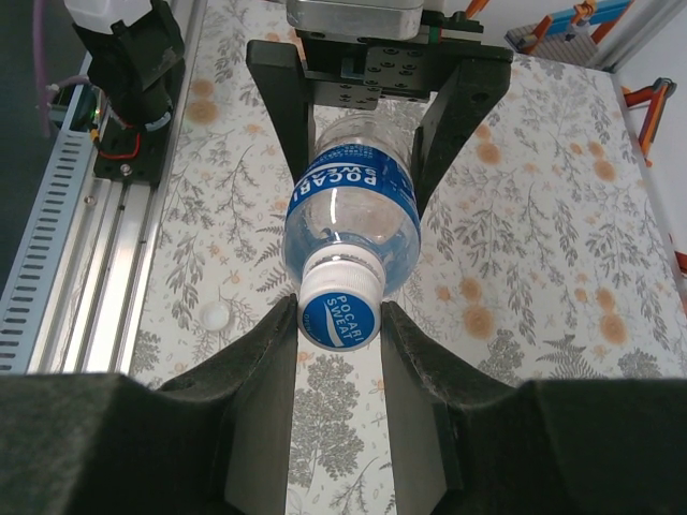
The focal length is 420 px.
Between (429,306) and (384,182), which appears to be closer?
(384,182)

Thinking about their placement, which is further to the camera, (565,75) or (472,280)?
(565,75)

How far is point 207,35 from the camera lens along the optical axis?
1.960 feet

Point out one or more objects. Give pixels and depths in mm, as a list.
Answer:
- blue-label bottle (355, 209): 168 mm

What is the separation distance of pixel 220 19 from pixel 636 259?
2.294ft

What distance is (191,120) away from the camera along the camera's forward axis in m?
0.536

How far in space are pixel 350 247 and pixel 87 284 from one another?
0.387 m

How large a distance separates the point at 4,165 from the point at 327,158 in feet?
1.518

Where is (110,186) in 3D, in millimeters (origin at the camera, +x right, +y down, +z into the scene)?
(-269, -80, 479)

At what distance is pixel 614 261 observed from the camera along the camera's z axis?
1.954 feet

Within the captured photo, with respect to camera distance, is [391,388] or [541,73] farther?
[541,73]

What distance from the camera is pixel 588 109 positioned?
714mm

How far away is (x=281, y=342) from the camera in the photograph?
0.106 m

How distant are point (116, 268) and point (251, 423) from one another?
433mm

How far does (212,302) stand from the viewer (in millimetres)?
446

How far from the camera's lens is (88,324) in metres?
0.417

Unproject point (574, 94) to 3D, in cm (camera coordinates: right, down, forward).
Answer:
(39.6, -27.8, 72.2)

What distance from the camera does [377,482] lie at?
1.370 ft
